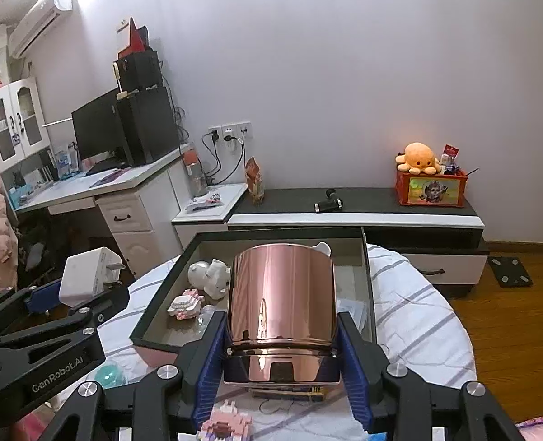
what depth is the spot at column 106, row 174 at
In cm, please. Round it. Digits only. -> 134
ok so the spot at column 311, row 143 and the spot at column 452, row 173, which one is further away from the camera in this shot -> spot at column 311, row 143
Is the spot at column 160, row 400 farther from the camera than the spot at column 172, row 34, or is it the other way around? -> spot at column 172, row 34
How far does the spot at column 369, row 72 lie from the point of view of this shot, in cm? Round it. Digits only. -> 113
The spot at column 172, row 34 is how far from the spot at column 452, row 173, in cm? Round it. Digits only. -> 161
